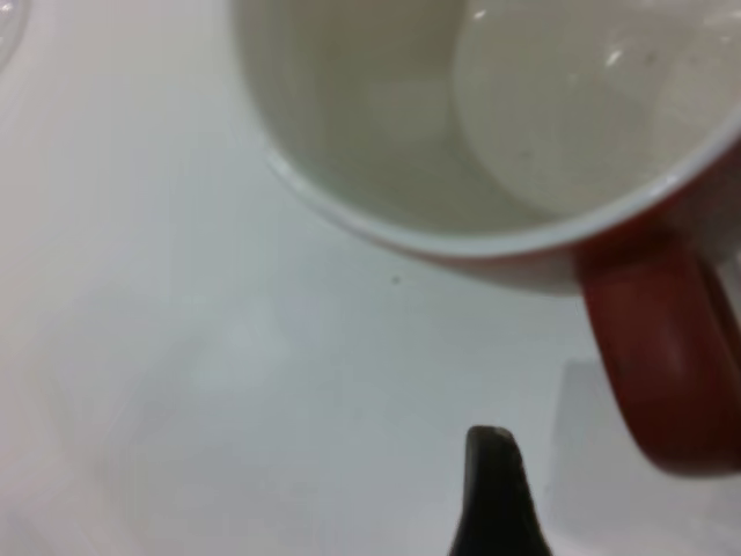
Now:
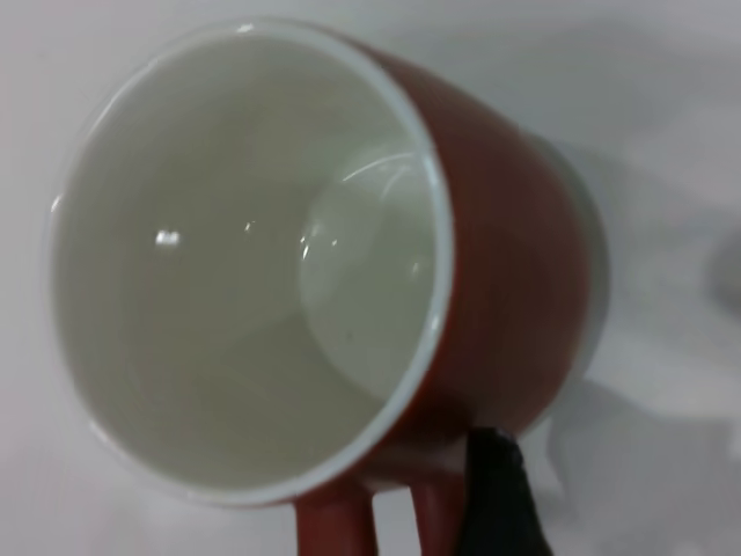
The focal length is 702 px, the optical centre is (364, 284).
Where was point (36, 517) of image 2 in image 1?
[110, 339]
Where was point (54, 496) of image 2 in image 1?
[128, 316]
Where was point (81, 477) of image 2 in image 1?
[155, 293]
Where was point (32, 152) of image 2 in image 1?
out of view
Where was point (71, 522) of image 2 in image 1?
[147, 341]
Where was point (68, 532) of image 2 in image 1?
[145, 351]
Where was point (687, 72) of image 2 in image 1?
out of view
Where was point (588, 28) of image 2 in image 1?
out of view
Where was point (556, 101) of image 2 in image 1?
out of view
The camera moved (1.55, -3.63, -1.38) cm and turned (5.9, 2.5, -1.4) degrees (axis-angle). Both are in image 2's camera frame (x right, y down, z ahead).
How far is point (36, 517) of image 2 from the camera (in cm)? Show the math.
Match in image 1: (110, 339)
Lens distortion: small
Without the rotation = (110, 339) rotated by (-5.9, -2.5, 1.4) degrees = (69, 407)
Disparity in y = 407 − 517 = -110 px
Pixels from centre = 407 − 284 = 123 px
Depth = (focal length × move down − pixels from centre × move ahead) ÷ disparity = (702 × (-3.63) − 123 × (-1.38)) ÷ (-110) = (-2548.26 − (-169.74)) ÷ (-110) = -2378.52 ÷ (-110) = 21.6 cm
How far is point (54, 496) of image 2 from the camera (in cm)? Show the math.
Match in image 1: (128, 316)
Lens distortion: small
Without the rotation = (128, 316) rotated by (-5.9, -2.5, 1.4) degrees = (89, 384)
Disparity in y = 384 − 496 = -112 px
Pixels from centre = 384 − 284 = 100 px
Depth = (focal length × move down − pixels from centre × move ahead) ÷ disparity = (702 × (-3.63) − 100 × (-1.38)) ÷ (-112) = (-2548.26 − (-138)) ÷ (-112) = -2410.26 ÷ (-112) = 21.5 cm
